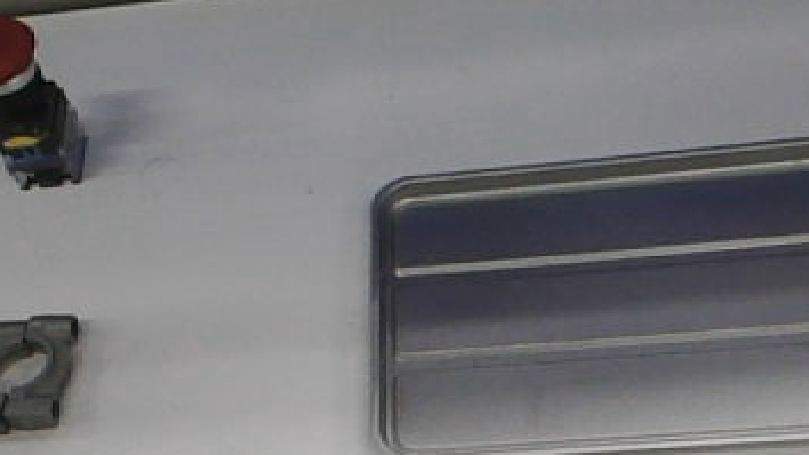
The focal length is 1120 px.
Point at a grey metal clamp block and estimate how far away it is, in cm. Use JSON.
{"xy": [28, 405], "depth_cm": 45.3}
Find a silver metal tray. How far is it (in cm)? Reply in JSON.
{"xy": [780, 291], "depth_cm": 44.5}
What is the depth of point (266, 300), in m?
0.48
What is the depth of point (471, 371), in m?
0.44
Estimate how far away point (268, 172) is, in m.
0.52
